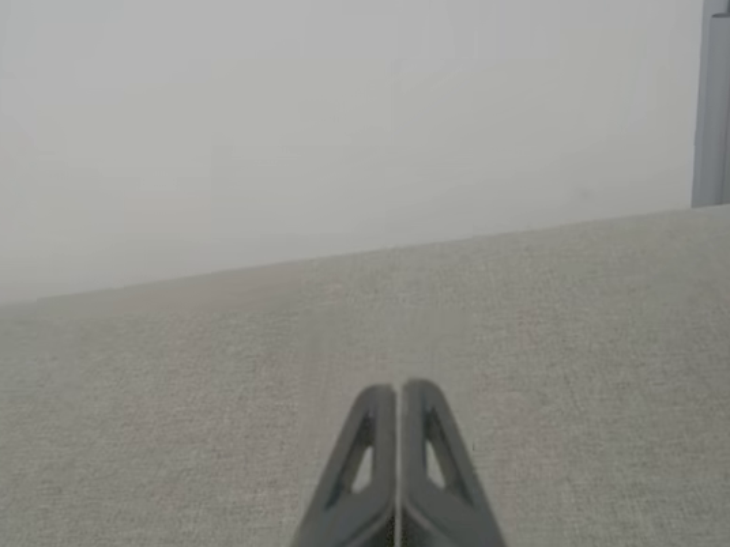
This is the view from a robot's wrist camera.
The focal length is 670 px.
Of the spot at pixel <636, 260> and the bar at <726, 3>, the lower depth value goes to the spot at pixel <636, 260>.
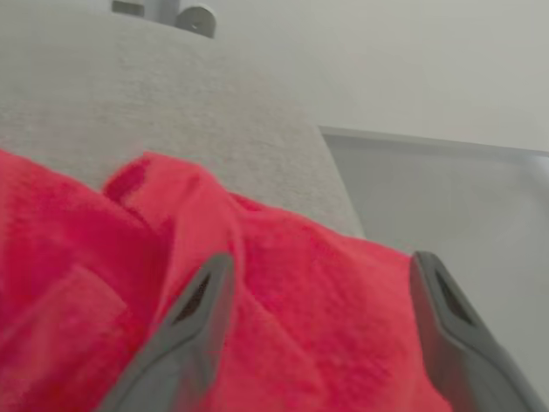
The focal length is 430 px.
Of the spot at pixel <307, 3> and the spot at pixel <164, 80>, the lower depth value goes to the spot at pixel <164, 80>.
